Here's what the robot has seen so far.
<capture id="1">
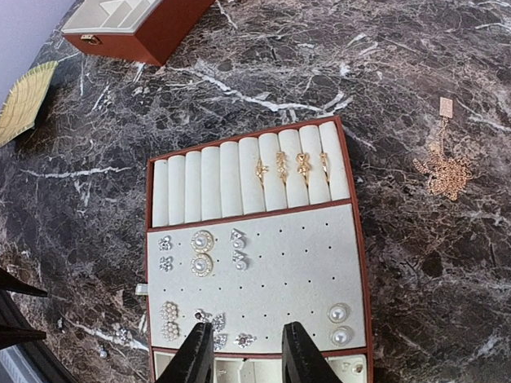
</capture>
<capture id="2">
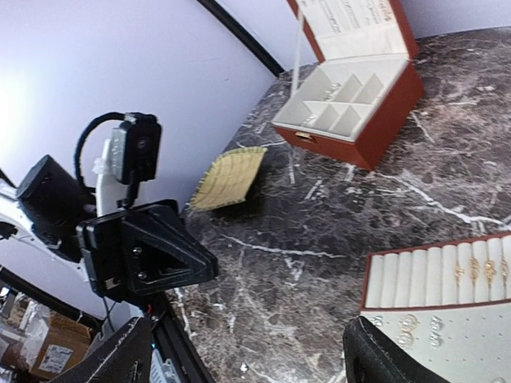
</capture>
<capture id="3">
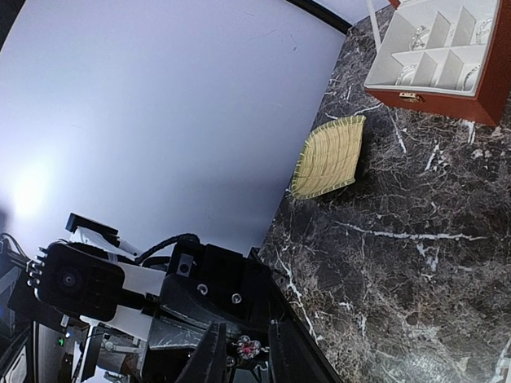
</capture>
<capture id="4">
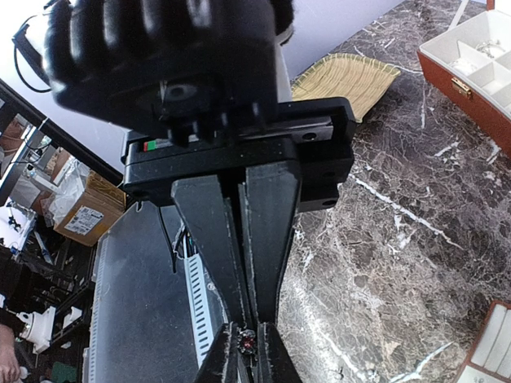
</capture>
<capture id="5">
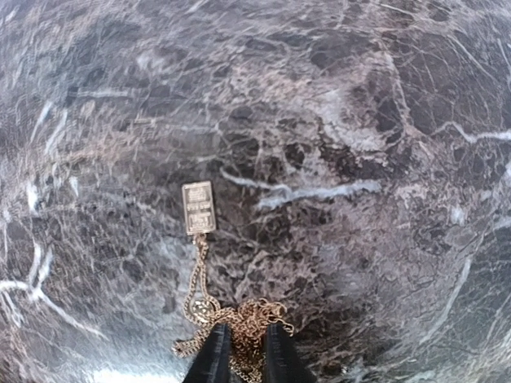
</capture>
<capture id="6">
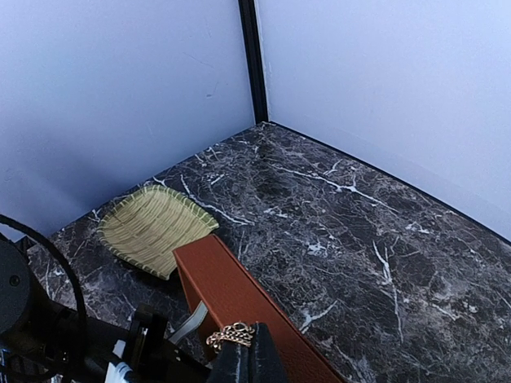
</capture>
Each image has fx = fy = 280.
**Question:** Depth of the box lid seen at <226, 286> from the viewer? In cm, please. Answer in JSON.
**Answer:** {"result_cm": 12.9}

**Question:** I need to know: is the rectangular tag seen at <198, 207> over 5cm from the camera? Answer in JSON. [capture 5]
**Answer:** {"result": true}

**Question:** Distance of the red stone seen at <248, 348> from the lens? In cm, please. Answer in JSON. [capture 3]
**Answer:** {"result_cm": 9.3}

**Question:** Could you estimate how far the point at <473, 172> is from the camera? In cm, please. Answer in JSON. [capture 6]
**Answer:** {"result_cm": 39.6}

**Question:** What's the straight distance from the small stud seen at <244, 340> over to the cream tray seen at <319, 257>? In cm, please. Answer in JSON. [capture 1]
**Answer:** {"result_cm": 6.9}

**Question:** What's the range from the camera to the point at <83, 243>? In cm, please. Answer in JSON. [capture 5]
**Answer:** {"result_cm": 10.4}

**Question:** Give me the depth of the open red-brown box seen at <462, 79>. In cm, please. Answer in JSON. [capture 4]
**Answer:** {"result_cm": 26.6}

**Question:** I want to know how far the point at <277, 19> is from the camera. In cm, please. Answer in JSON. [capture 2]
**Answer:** {"result_cm": 68.0}

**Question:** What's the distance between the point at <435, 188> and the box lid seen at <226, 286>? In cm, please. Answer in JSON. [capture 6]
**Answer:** {"result_cm": 51.6}

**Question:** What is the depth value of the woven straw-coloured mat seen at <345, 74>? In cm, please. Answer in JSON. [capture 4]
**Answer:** {"result_cm": 49.3}

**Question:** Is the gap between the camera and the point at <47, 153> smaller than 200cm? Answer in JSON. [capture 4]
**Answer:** {"result": true}

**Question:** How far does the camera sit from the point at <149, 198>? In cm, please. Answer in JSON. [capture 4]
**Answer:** {"result_cm": 11.4}

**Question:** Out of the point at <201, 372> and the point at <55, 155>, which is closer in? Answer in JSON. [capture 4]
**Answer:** {"result": "point at <201, 372>"}

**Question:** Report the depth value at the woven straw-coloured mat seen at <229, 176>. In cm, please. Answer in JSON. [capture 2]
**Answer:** {"result_cm": 64.4}

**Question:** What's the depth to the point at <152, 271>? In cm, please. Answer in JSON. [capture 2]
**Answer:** {"result_cm": 19.9}

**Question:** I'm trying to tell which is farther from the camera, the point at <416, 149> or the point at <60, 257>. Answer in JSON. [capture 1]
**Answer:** {"result": "point at <60, 257>"}

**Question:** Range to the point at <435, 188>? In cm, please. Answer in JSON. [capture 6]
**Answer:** {"result_cm": 48.0}

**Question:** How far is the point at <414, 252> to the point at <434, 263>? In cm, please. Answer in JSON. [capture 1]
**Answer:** {"result_cm": 1.7}

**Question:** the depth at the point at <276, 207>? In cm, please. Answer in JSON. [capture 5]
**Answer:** {"result_cm": 10.1}

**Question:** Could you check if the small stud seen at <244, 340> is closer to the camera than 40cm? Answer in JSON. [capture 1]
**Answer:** {"result": true}

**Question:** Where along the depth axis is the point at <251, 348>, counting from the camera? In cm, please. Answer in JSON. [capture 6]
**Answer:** {"result_cm": 7.8}

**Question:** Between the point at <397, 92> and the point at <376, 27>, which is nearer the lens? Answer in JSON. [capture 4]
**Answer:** {"result": "point at <397, 92>"}

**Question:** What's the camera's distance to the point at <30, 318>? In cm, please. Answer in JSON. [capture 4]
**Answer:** {"result_cm": 63.6}

